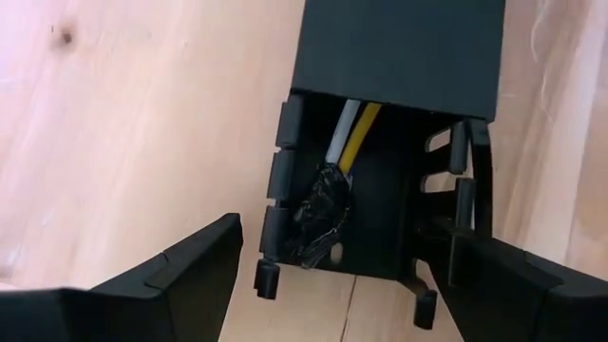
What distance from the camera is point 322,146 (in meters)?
0.114

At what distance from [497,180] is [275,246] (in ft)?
0.321

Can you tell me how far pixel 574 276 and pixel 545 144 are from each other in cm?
8.8

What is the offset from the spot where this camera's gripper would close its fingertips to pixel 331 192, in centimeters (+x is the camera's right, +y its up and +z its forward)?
(-0.2, 1.3, -0.8)

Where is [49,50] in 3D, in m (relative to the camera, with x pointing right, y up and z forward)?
(-0.105, 0.051, 0.125)

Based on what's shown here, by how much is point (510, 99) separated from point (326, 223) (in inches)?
3.88

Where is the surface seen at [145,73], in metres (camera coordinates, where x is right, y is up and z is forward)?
(-0.066, 0.041, 0.125)

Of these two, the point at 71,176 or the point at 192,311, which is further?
the point at 71,176

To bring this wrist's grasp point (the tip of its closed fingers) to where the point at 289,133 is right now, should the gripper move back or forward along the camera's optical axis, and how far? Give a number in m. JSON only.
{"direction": "back", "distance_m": 0.023}

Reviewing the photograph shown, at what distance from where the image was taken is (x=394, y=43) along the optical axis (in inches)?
3.40

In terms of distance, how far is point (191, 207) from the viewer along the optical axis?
121 mm

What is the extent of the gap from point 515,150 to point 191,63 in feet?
0.459

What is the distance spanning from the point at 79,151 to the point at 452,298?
144mm

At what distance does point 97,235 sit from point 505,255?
0.136 meters

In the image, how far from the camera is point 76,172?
4.75 inches

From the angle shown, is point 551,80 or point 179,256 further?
point 551,80

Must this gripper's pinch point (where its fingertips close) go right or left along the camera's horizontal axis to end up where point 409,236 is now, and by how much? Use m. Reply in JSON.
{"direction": "right", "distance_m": 0.028}

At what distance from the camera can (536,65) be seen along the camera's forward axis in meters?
0.132

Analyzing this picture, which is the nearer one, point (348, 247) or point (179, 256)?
point (179, 256)

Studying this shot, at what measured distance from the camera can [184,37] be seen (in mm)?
128

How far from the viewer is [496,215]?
125 millimetres

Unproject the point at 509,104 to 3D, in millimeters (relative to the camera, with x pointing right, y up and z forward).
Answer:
(87, 30, 130)

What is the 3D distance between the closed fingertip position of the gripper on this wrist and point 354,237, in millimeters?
12

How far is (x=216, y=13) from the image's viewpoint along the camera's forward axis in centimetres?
12.9

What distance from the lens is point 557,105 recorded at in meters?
0.130
